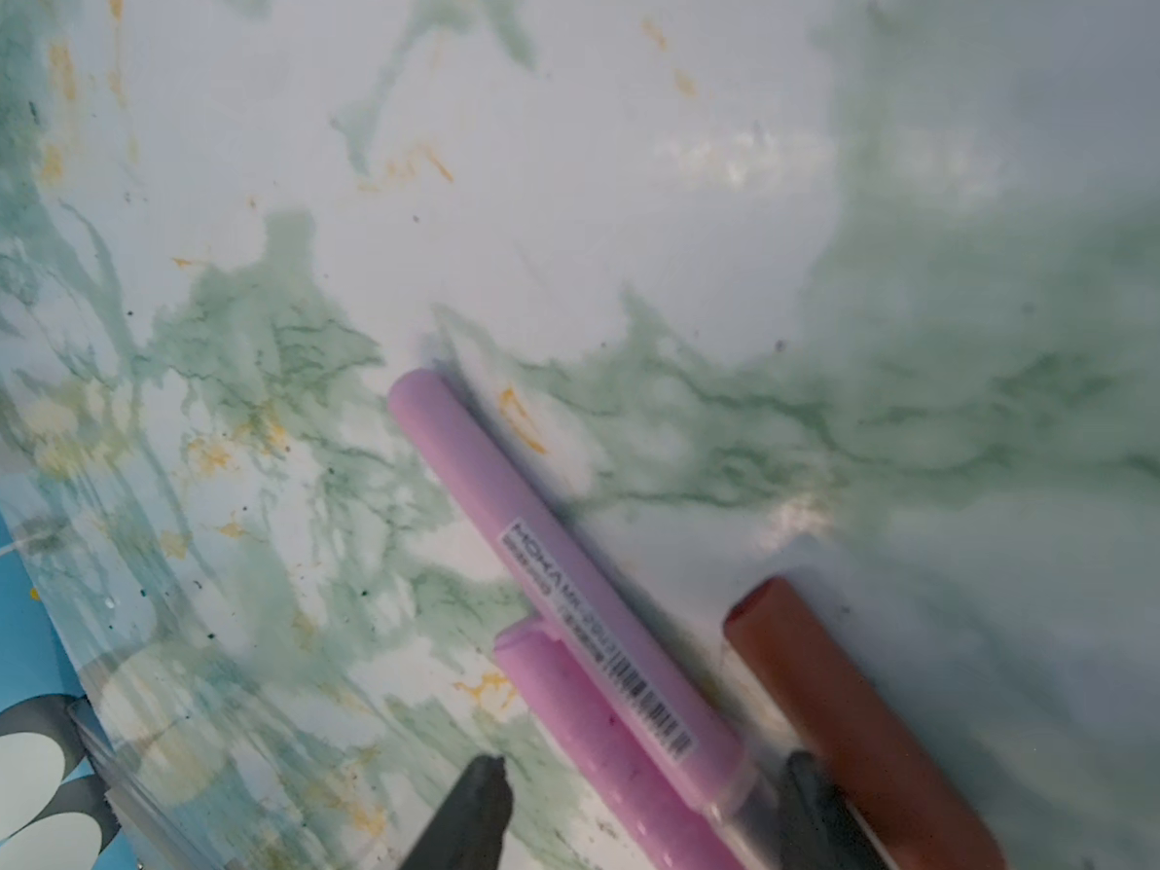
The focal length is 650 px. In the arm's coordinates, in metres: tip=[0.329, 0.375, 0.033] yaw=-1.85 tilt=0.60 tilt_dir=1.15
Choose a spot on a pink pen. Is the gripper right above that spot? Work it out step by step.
Pink pen: at (685, 736)
Where the gripper would land: (658, 751)
Offset right in the image ≈ 0.003 m
Offset up in the image ≈ 0.003 m
Image right, in the arm's axes = (cos(yaw), sin(yaw)) = (cos(-1.85), sin(-1.85)) = (-0.276, -0.961)
Image up, in the arm's axes = (-sin(yaw), cos(yaw)) = (0.961, -0.276)
Move = offset right × image right + offset up × image up = 0.003 × (-0.276, -0.961) + 0.003 × (0.961, -0.276) = (0.002, -0.004) m
New position = tip + move = (0.329, 0.375) + (0.002, -0.004) = (0.331, 0.371) m
Length of the move = √(0.002² + (-0.004)²) = 0.004 m
Lined up (within 0.02 m)? 0.004 < 0.02, so yes
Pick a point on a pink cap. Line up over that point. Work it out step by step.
Pink cap: at (672, 833)
Where the gripper would land: (658, 751)
Offset right in the image ≈ 0.001 m
Offset up in the image ≈ -0.018 m
Image right, in the arm's axes = (cos(yaw), sin(yaw)) = (cos(-1.85), sin(-1.85)) = (-0.276, -0.961)
Image up, in the arm's axes = (-sin(yaw), cos(yaw)) = (0.961, -0.276)
Move = offset right × image right + offset up × image up = 0.001 × (-0.276, -0.961) + (-0.018) × (0.961, -0.276) = (-0.018, 0.004) m
New position = tip + move = (0.329, 0.375) + (-0.018, 0.004) = (0.311, 0.379) m
Length of the move = √((-0.018)² + 0.004²) = 0.018 m
Lined up before the move (within 0.02 m)? 0.018 < 0.02, so yes
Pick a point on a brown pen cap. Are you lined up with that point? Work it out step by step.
Brown pen cap: at (938, 841)
Where the gripper would land: (658, 751)
Offset right in the image ≈ 0.038 m
Offset up in the image ≈ 0.006 m (measured parallel to the ground, though from here the point appears below the landing spot)
Image right, in the arm's axes = (cos(yaw), sin(yaw)) = (cos(-1.85), sin(-1.85)) = (-0.276, -0.961)
Image up, in the arm's axes = (-sin(yaw), cos(yaw)) = (0.961, -0.276)
Move = offset right × image right + offset up × image up = 0.038 × (-0.276, -0.961) + 0.006 × (0.961, -0.276) = (-0.005, -0.038) m
New position = tip + move = (0.329, 0.375) + (-0.005, -0.038) = (0.324, 0.337) m
Length of the move = √((-0.005)² + (-0.038)²) = 0.038 m
Lined up (within 0.02 m)? 0.038 ≥ 0.02, so no
